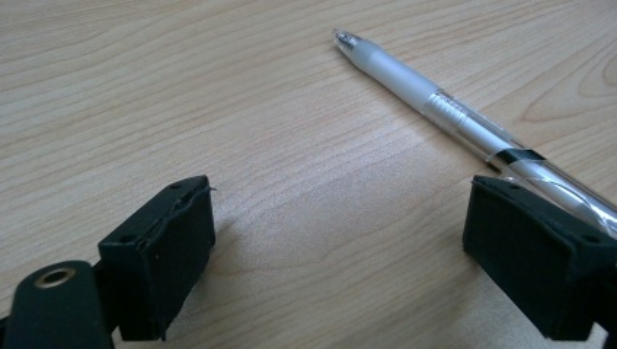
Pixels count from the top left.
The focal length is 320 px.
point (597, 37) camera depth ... 0.149 m
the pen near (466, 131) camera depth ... 0.115 m
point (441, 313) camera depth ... 0.092 m
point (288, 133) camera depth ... 0.123 m
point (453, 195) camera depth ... 0.111 m
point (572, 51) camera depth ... 0.145 m
